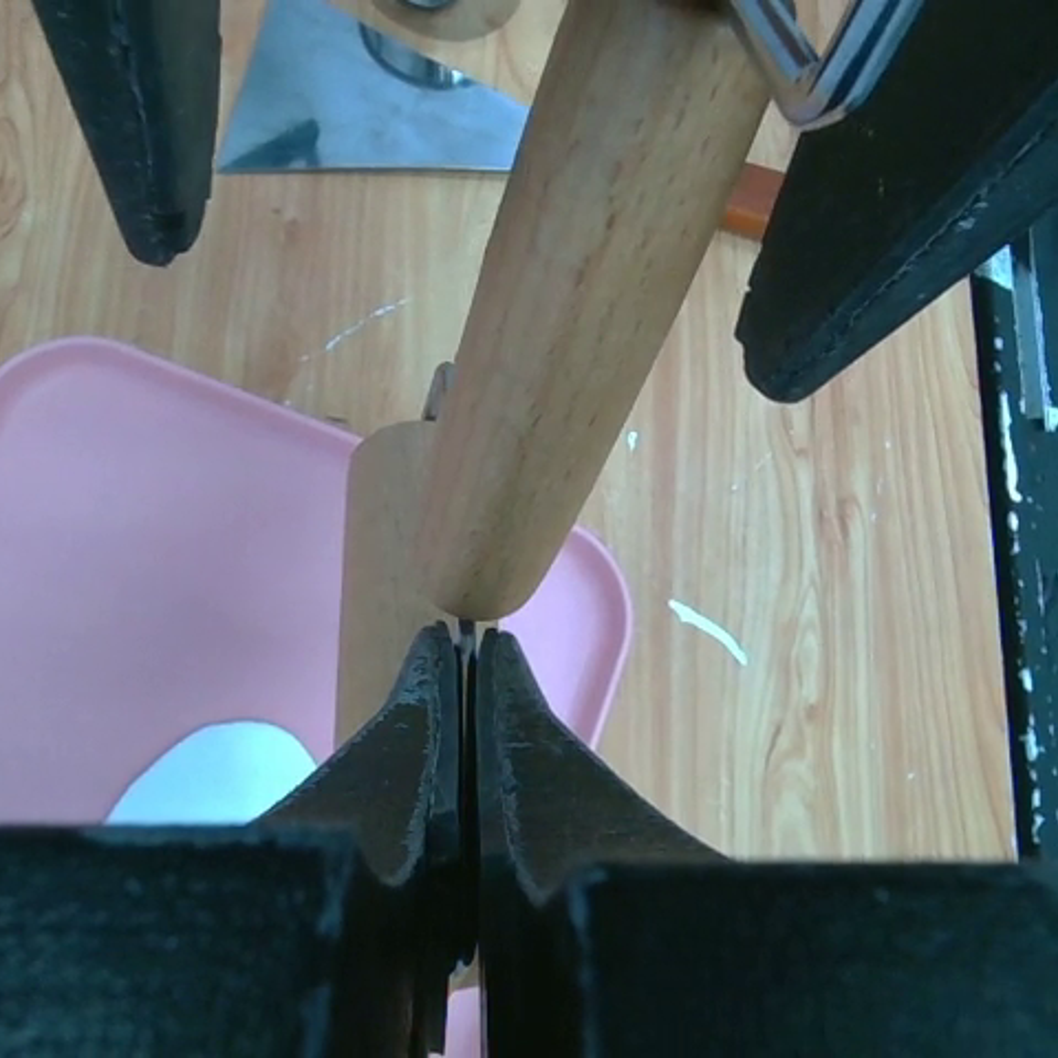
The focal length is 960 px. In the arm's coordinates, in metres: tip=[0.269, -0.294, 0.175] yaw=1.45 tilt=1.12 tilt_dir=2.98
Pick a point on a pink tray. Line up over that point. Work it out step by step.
Pink tray: pixel (102, 607)
Where the gripper would land: (427, 706)
Gap right in the image ≈ -0.103 m
Gap up in the image ≈ 0.029 m
Image right, in the arm's axes = (cos(yaw), sin(yaw)) = (cos(1.45), sin(1.45)) = (0.121, 0.993)
Image up, in the arm's axes = (-sin(yaw), cos(yaw)) = (-0.993, 0.121)
Move = gap right × image right + gap up × image up = -0.103 × (0.121, 0.993) + 0.029 × (-0.993, 0.121) = (-0.041, -0.099) m
Goal = tip + move = (0.269, -0.294) + (-0.041, -0.099) = (0.228, -0.393) m
Distance to move = √((-0.041)² + (-0.099)²) = 0.107 m
Lined up before the move (within 0.02 m)? 0.107 ≥ 0.02, so no
